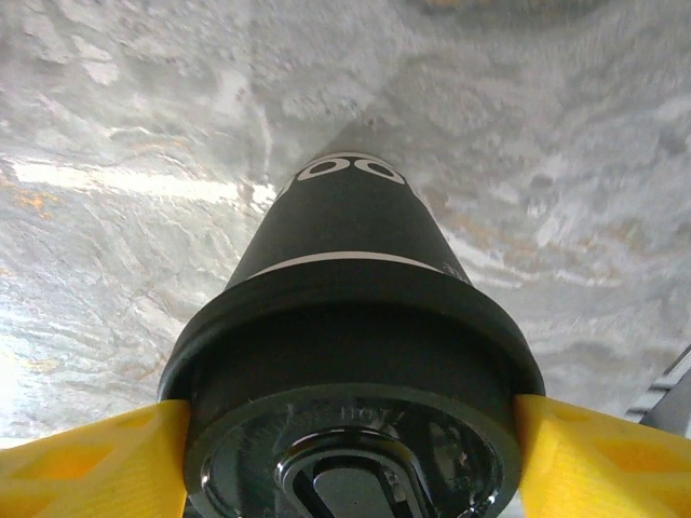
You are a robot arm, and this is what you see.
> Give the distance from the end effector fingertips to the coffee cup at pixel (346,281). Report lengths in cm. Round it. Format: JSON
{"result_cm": 4}
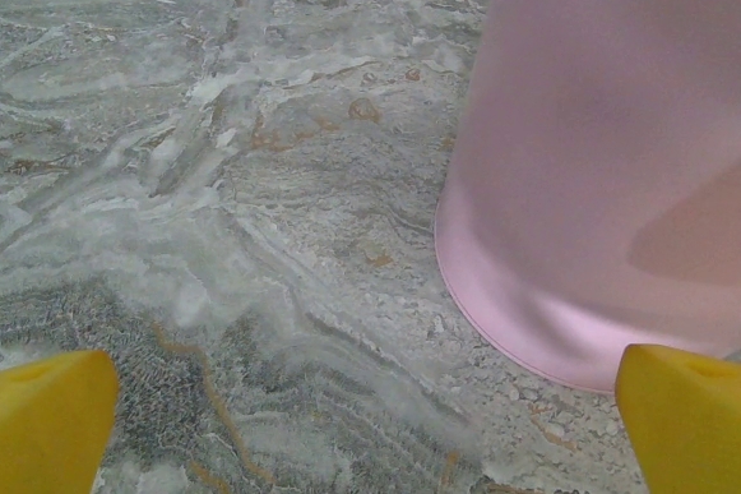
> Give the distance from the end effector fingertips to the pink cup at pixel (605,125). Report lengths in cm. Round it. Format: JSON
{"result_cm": 6}
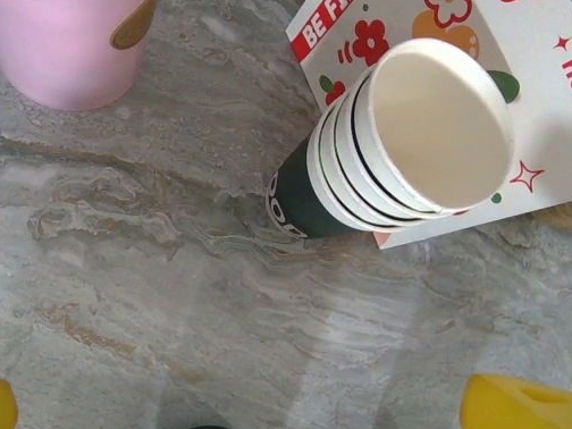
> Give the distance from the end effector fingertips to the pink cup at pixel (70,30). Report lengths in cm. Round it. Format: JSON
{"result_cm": 22}
